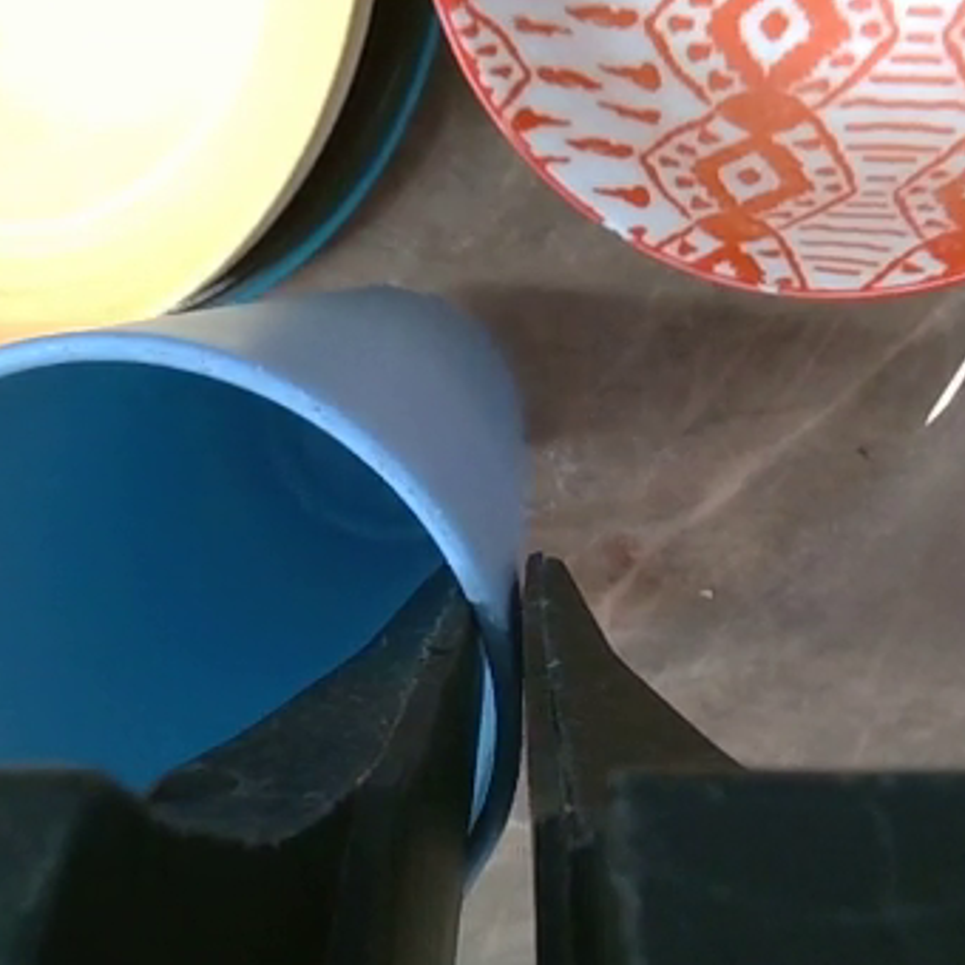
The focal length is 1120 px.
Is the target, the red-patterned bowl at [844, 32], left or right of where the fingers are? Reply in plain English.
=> In the photo, the red-patterned bowl is found to the right of the gripper.
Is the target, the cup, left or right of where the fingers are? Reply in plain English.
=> In the photo, the cup is found to the left of the gripper.
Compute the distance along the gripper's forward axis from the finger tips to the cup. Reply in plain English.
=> Projected onto the approach axis, the distance from the fingertips to the cup comes to 0.023 meters.
